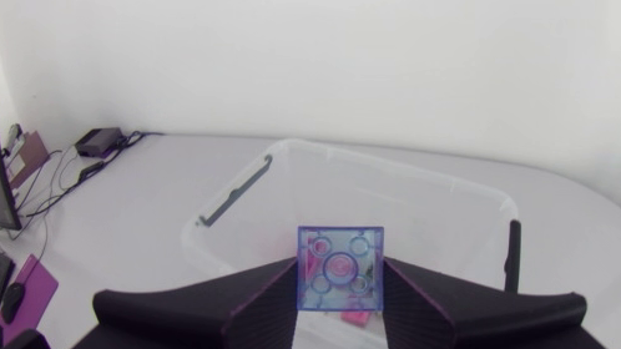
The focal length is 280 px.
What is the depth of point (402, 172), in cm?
29.4
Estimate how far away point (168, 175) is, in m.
0.600
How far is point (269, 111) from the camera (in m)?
0.649
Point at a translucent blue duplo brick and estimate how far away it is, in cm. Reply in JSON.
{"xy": [339, 268], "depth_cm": 10.1}
